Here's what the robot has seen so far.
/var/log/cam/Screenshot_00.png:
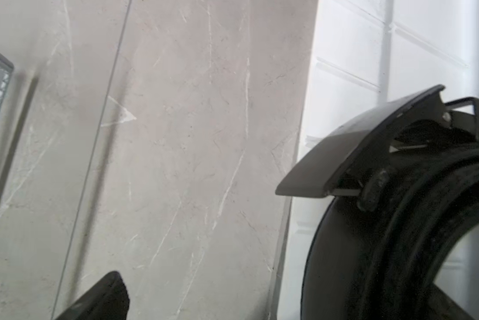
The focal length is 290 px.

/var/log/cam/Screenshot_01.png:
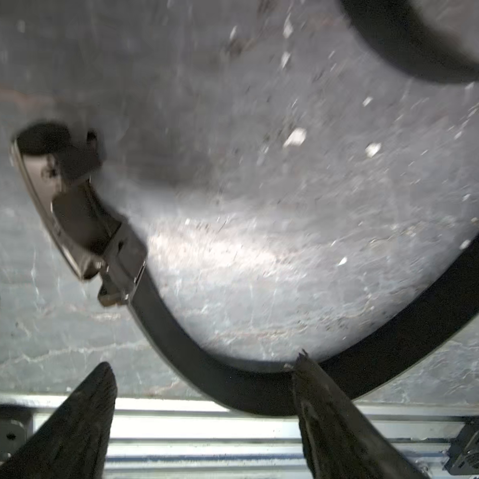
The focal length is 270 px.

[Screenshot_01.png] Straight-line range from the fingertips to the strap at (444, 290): twenty-one centimetres.
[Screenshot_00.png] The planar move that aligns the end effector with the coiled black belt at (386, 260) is three centimetres to the right and two centimetres up.
